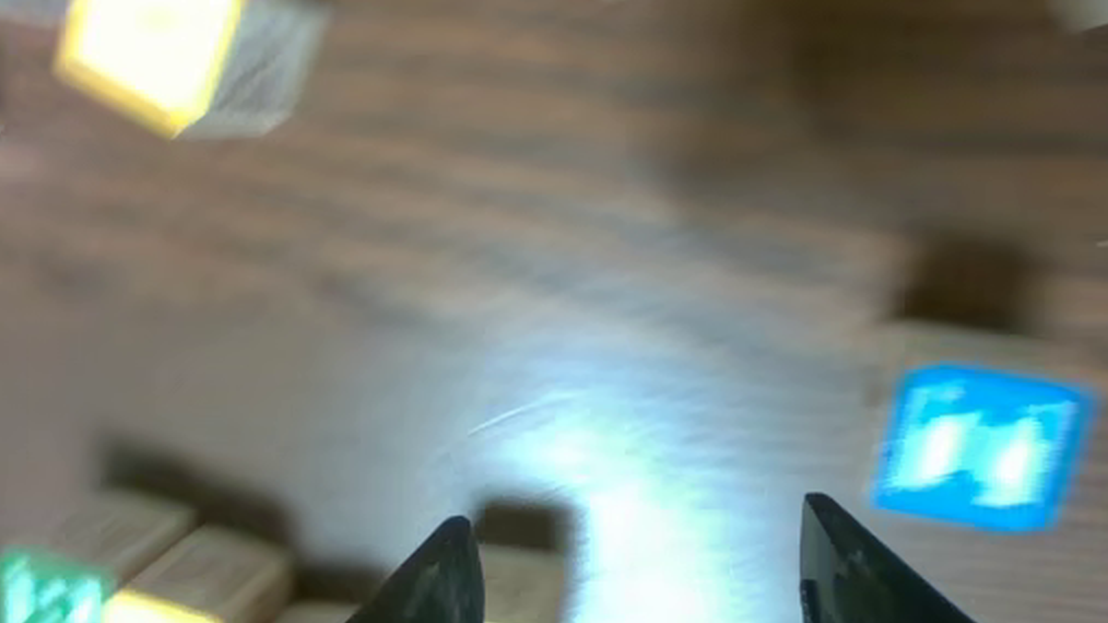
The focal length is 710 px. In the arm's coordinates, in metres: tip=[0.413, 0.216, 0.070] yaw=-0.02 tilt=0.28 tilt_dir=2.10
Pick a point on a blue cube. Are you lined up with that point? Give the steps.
Blue cube: pixel (986, 427)
Spot straight below the gripper: (667, 391)
Error right in the image ≈ 0.062 m
Error up in the image ≈ 0.005 m (measured parallel to the ground, though from here the point appears below the landing spot)
Image right, in the arm's axes = (cos(yaw), sin(yaw)) = (cos(-0.02), sin(-0.02)) = (1.000, -0.020)
Image up, in the arm's axes = (-sin(yaw), cos(yaw)) = (0.020, 1.000)
Move = error right × image right + error up × image up = 0.062 × (1.000, -0.020) + 0.005 × (0.020, 1.000) = (0.062, 0.004) m
New position = tip + move = (0.413, 0.216) + (0.062, 0.004) = (0.475, 0.220) m
Distance to move = √(0.062² + 0.004²) = 0.062 m
Lined up (within 0.02 m)? 0.062 ≥ 0.02, so no
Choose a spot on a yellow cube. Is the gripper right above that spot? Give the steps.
Yellow cube: pixel (191, 36)
Spot straight below the gripper: (667, 391)
Error right in the image ≈ -0.090 m
Error up in the image ≈ 0.077 m
Image right, in the arm's axes = (cos(yaw), sin(yaw)) = (cos(-0.02), sin(-0.02)) = (1.000, -0.020)
Image up, in the arm's axes = (-sin(yaw), cos(yaw)) = (0.020, 1.000)
Move = error right × image right + error up × image up = -0.090 × (1.000, -0.020) + 0.077 × (0.020, 1.000) = (-0.088, 0.079) m
New position = tip + move = (0.413, 0.216) + (-0.088, 0.079) = (0.325, 0.295) m
Distance to move = √((-0.088)² + 0.079²) = 0.118 m
Lined up (within 0.02 m)? 0.118 ≥ 0.02, so no
